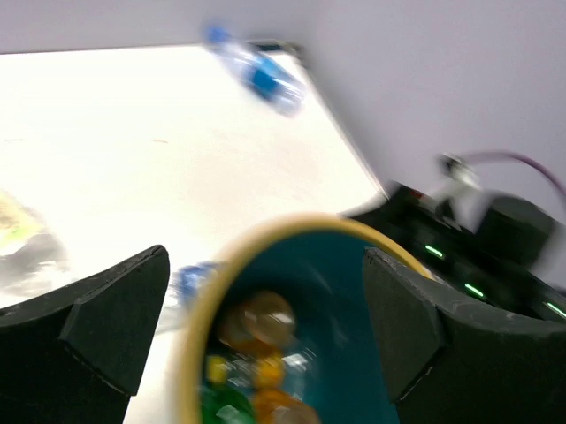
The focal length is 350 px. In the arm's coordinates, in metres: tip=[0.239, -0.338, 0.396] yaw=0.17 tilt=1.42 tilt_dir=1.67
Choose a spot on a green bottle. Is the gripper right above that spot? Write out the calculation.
Green bottle: pixel (225, 405)
Where the gripper would land: (209, 310)
Error right in the image ≈ 0.060 m
Error up in the image ≈ -0.052 m
Image right, in the arm's axes = (cos(yaw), sin(yaw)) = (cos(0.17), sin(0.17)) = (0.986, 0.169)
Image up, in the arm's axes = (-sin(yaw), cos(yaw)) = (-0.169, 0.986)
Move = error right * image right + error up * image up = 0.060 * (0.986, 0.169) + (-0.052) * (-0.169, 0.986) = (0.068, -0.041) m
Goal = tip + move = (0.239, -0.338) + (0.068, -0.041) = (0.307, -0.379) m
Length of the move = sqrt(0.068^2 + (-0.041)^2) = 0.079 m
Lined up (within 0.02 m)? 0.079 >= 0.02, so no
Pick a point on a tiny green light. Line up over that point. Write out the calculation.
Tiny green light: pixel (431, 249)
Where the gripper would land: (209, 310)
Error right in the image ≈ 0.256 m
Error up in the image ≈ 0.106 m
Image right, in the arm's axes = (cos(yaw), sin(yaw)) = (cos(0.17), sin(0.17)) = (0.986, 0.169)
Image up, in the arm's axes = (-sin(yaw), cos(yaw)) = (-0.169, 0.986)
Move = error right * image right + error up * image up = 0.256 * (0.986, 0.169) + 0.106 * (-0.169, 0.986) = (0.235, 0.148) m
Goal = tip + move = (0.239, -0.338) + (0.235, 0.148) = (0.474, -0.190) m
Length of the move = sqrt(0.235^2 + 0.148^2) = 0.278 m
Already lined up (within 0.02 m)? 0.278 >= 0.02, so no
